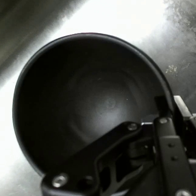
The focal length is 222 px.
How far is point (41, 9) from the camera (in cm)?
20.8
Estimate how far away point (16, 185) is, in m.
0.23
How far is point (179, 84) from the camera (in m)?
0.22
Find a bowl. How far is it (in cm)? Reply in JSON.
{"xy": [84, 101], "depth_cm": 20.5}
